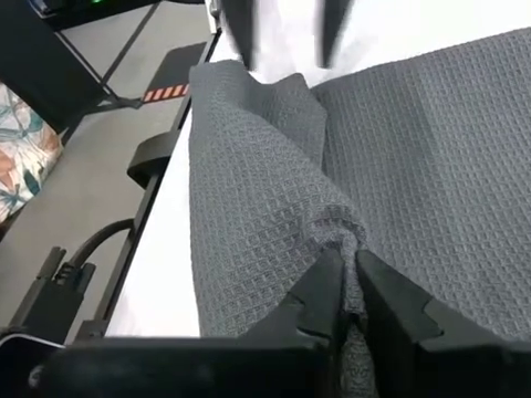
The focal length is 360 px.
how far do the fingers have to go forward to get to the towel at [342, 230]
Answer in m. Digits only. 0.007
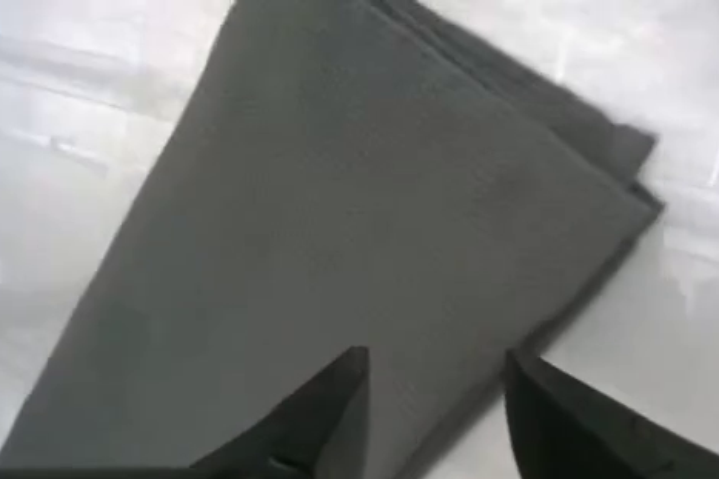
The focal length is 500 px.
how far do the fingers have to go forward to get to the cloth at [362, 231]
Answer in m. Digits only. 0.095
